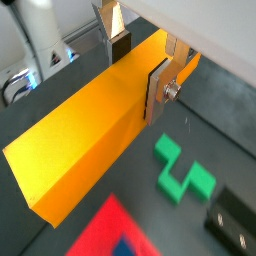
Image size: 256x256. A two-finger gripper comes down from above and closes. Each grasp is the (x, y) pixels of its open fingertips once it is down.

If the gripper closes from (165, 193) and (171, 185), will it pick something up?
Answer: No

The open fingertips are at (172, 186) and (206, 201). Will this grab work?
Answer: No

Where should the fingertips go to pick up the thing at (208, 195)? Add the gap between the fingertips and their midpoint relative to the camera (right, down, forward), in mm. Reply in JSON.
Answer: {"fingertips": [[154, 179], [187, 195]], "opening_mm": 85, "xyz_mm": [118, 113, 404]}

